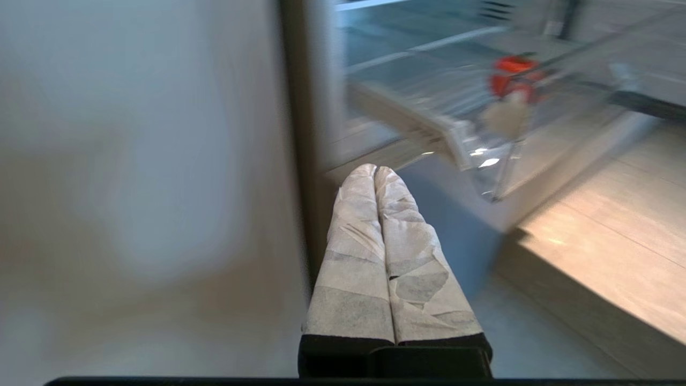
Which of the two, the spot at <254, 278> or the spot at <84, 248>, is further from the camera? spot at <254, 278>
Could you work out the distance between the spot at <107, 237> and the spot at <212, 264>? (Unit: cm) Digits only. 16
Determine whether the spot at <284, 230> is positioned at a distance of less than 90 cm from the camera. Yes
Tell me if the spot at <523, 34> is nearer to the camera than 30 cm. No
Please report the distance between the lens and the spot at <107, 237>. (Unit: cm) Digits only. 36
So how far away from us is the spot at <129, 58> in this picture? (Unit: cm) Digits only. 32
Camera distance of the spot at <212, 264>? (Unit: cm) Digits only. 50
